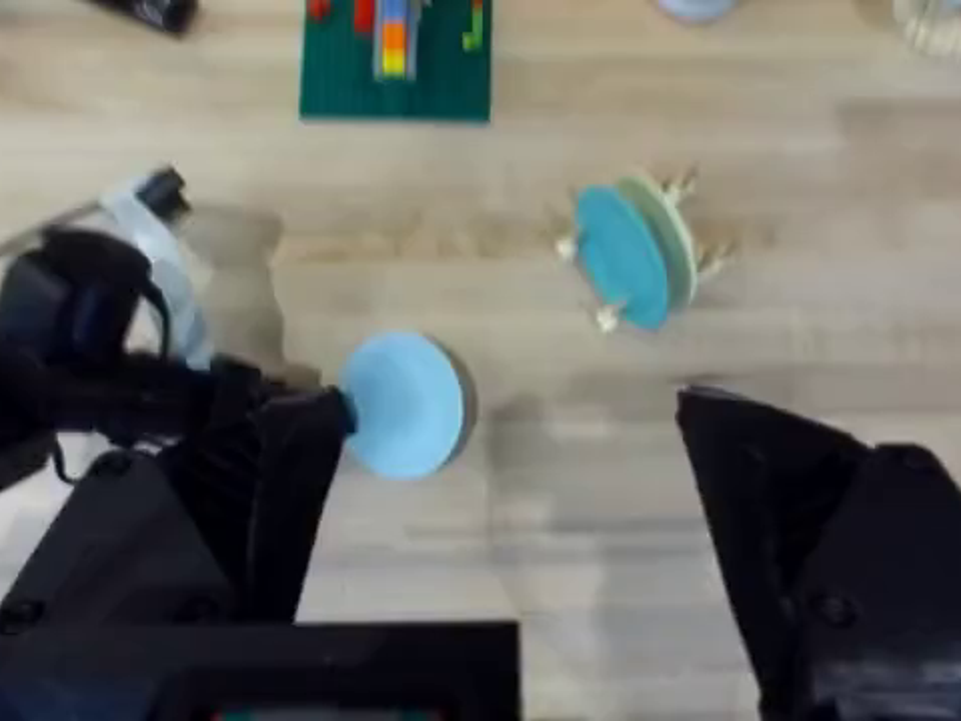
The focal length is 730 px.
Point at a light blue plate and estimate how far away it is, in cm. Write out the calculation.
Position in the image: (403, 383)
Edges: (399, 332), (410, 480)
Size in pixels = √((410 - 399)² + (480 - 332)²) = 148 px
Actual size ≈ 11.7 cm
Distance = focal length · actual size / size in pixels = 730 · 11.7 / 148 = 57.7 cm
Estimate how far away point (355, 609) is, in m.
0.57
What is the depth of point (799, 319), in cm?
60.0
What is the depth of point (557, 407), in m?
0.59
